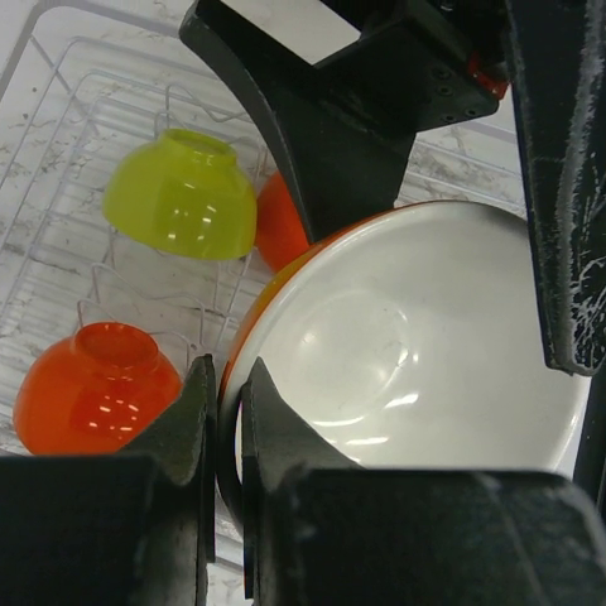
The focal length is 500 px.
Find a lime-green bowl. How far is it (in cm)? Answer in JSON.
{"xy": [178, 196], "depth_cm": 30.6}
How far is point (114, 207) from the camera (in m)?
0.317
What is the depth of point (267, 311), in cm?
11.6
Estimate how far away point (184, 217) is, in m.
0.308
